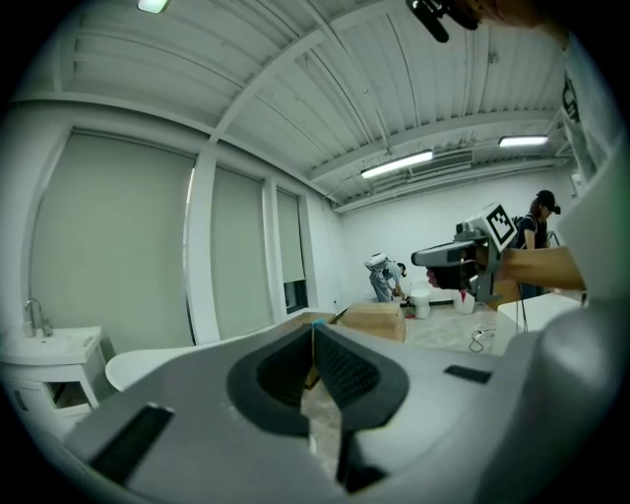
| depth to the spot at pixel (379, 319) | 1218 millimetres |
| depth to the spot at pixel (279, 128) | 1477 millimetres |
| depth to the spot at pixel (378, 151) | 1741 millimetres |
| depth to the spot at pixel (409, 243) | 2828 millimetres |
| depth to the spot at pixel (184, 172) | 1154 millimetres |
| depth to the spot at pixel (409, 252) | 2823 millimetres |
